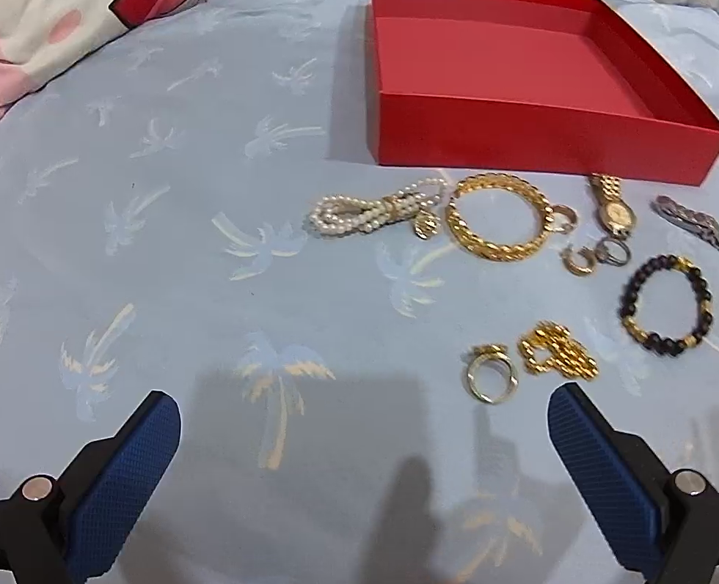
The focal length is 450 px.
Now determine: the spot at (x=48, y=388) or the spot at (x=119, y=135), which is farther from the camera?
[1] the spot at (x=119, y=135)
[2] the spot at (x=48, y=388)
Answer: [1]
How far from the camera would you say the spot at (x=70, y=267) is?
[1] 4.6 centimeters
[2] 20.9 centimeters
[3] 9.8 centimeters
[4] 2.2 centimeters
Answer: [2]
Length of the straight line joining the spot at (x=119, y=135) and the spot at (x=48, y=388)?
[1] 2.2 centimeters
[2] 19.5 centimeters
[3] 9.5 centimeters
[4] 4.6 centimeters
Answer: [2]
What's the depth of the spot at (x=680, y=497) in this frame?
[1] 2.8 centimeters
[2] 6.1 centimeters
Answer: [2]
depth from camera for the spot at (x=292, y=117)
[1] 111.8 centimeters
[2] 56.4 centimeters
[3] 28.5 centimeters
[4] 221.5 centimeters
Answer: [3]
Measure how far the spot at (x=292, y=117) and the spot at (x=59, y=122) are from each other.
[1] 45.3 centimeters
[2] 20.9 centimeters
[3] 212.0 centimeters
[4] 98.0 centimeters
Answer: [2]
